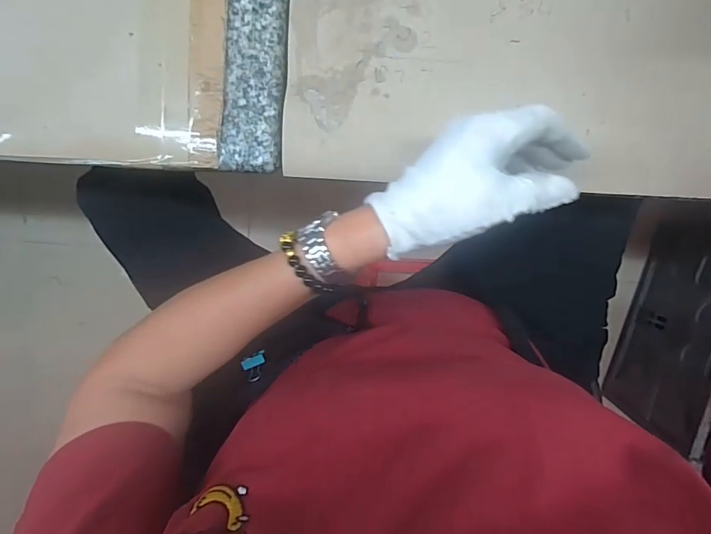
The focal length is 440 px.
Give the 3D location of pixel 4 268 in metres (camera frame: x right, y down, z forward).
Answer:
(-0.929, 0.002, 1.205)

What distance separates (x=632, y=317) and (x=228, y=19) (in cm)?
100.2

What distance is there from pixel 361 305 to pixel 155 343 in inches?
7.04

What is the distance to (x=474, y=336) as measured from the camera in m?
0.337

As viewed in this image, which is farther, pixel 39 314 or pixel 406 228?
pixel 39 314

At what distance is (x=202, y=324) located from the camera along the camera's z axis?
29.6cm

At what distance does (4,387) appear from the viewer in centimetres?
136.2

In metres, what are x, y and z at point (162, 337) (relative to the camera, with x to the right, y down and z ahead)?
(-0.132, 0.048, 0.306)

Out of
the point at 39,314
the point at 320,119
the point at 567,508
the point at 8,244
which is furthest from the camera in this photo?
the point at 39,314

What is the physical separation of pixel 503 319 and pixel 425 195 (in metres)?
0.209

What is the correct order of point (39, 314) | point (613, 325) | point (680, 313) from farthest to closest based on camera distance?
point (39, 314) → point (613, 325) → point (680, 313)

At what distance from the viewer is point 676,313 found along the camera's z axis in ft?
2.792

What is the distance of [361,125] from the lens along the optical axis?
35.7cm

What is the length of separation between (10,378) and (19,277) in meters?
0.352

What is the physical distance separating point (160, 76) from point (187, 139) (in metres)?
0.053

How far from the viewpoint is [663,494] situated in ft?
0.647

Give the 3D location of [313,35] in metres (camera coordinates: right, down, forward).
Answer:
(-0.034, -0.190, 0.360)

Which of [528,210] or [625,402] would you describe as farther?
[625,402]

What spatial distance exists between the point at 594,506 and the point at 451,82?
1.000 ft

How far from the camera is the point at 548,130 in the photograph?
0.262 m

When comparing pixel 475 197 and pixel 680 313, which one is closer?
pixel 475 197

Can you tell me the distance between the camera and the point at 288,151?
36.4 cm

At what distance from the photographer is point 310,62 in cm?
36.1
